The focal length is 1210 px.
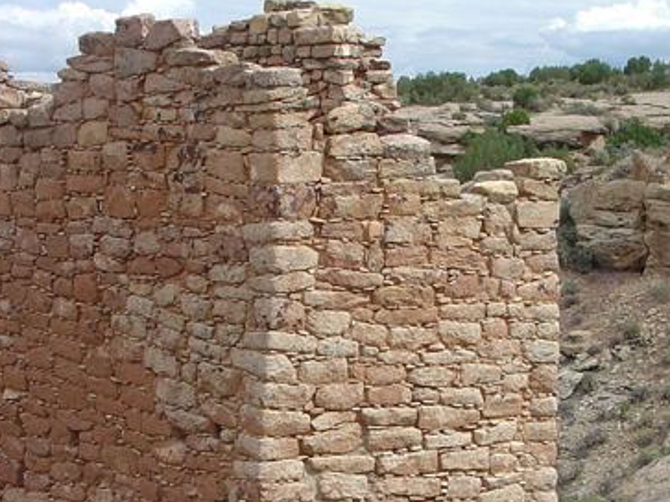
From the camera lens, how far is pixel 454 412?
239 inches

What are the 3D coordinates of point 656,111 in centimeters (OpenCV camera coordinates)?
(1025, -442, 3894)

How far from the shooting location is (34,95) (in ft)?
25.6

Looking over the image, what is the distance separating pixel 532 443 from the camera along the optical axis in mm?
6239

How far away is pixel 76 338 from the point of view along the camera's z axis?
6.90 meters

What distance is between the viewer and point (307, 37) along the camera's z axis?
19.9 feet

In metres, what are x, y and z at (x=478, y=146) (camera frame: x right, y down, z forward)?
(3.69, -2.65, 31.26)

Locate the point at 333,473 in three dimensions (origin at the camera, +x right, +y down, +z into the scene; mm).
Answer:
(-9, 1080, 5824)

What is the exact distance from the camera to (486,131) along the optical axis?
3358cm

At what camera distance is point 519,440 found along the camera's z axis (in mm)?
6208

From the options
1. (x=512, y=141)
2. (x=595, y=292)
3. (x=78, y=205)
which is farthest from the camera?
(x=512, y=141)

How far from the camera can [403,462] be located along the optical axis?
5.95 metres

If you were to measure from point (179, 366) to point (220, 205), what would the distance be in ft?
2.86

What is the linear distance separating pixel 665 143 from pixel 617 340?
11486 mm

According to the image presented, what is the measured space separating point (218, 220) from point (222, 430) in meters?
1.04

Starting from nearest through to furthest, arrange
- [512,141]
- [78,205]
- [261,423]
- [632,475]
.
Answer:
[261,423] < [78,205] < [632,475] < [512,141]

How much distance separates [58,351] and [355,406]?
2052 millimetres

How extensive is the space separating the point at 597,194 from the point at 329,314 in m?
23.1

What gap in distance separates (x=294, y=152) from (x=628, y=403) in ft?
58.2

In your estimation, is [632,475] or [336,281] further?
[632,475]

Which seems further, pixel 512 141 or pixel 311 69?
pixel 512 141

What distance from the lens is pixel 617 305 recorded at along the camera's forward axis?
25.7 meters
